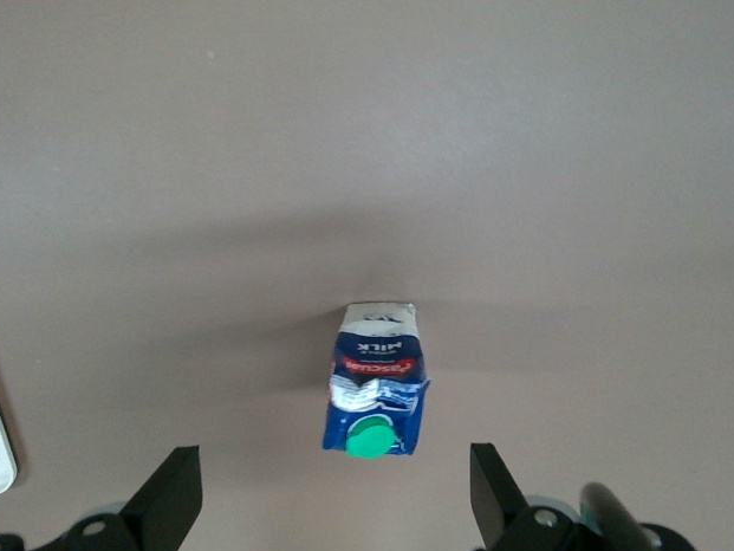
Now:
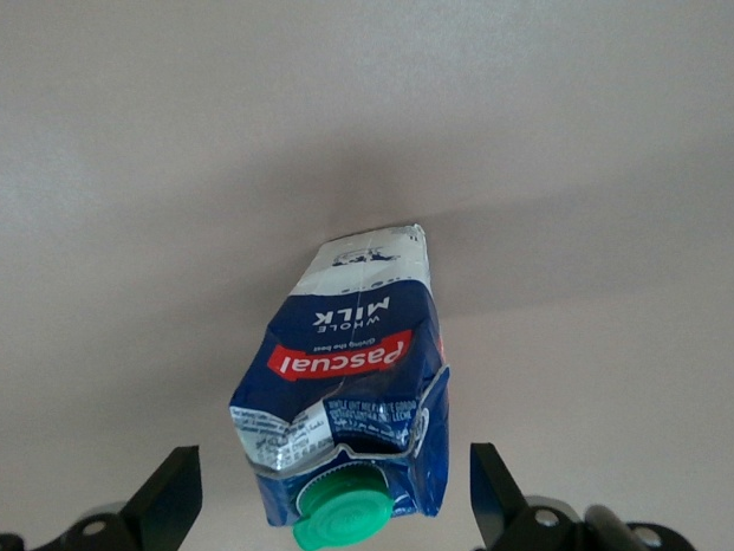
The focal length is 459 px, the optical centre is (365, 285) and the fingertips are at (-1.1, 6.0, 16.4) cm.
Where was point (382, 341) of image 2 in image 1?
[398, 361]
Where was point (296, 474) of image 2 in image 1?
[357, 411]
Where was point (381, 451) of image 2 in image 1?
[398, 406]
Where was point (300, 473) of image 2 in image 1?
[359, 411]
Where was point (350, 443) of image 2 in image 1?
[384, 402]
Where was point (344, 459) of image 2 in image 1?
[379, 409]
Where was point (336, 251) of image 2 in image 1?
[362, 310]
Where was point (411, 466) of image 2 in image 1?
[409, 419]
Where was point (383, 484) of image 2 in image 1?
[394, 426]
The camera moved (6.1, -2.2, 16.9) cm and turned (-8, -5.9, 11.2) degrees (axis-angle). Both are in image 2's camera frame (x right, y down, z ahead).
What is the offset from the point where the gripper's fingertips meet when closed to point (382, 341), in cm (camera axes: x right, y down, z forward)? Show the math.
Same point in image 1: (398, 361)
Lens distortion: small
Corrected for the turn = (398, 361) rotated by (8, 5.9, -11.2) degrees = (453, 285)
Parallax in x = 453 - 382 = 71 px
Pixels from centre = 453 - 365 = 88 px
Depth = (focal length * move right - pixels from centre * move ahead) / parallax = (459 * 6.1 - 88 * 16.9) / 71 = (2799.9 - 1487.2) / 71 = 1312.7 / 71 = 18.5 cm
Right of the camera = (x - centre x) * depth / focal length = (382 - 365) * 18.5 / 459 = 0.7 cm
Down from the camera = (y - centre y) * depth / focal length = (341 - 285) * 18.5 / 459 = 2.3 cm
Offset = (right, down, depth) - fingertips = (0.7, 2.3, 18.5) - (-1.1, 6.0, 16.4) = (1.8, -3.7, 2.1) cm
Between the fingers? no
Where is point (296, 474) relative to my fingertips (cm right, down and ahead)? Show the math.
Same point in image 1: (357, 411)
Lens distortion: small
Corrected for the turn = (357, 411) rotated by (8, 5.9, -11.2) degrees = (422, 340)
Parallax in y = 340 - 474 = -134 px
Pixels from centre = 340 - 285 = 55 px
Depth = (focal length * move down - pixels from centre * move ahead) / parallax = (459 * (-2.2) - 55 * 16.9) / (-134) = (-1009.8 - 929.5) / (-134) = -1939.3 / (-134) = 14.5 cm
Right of the camera = (x - centre x) * depth / focal length = (296 - 365) * 14.5 / 459 = -2.2 cm
Down from the camera = (y - centre y) * depth / focal length = (474 - 285) * 14.5 / 459 = 6.0 cm
Offset = (right, down, depth) - fingertips = (-2.2, 6.0, 14.5) - (-1.1, 6.0, 16.4) = (-1.1, 0.0, -1.9) cm
Between the fingers? yes
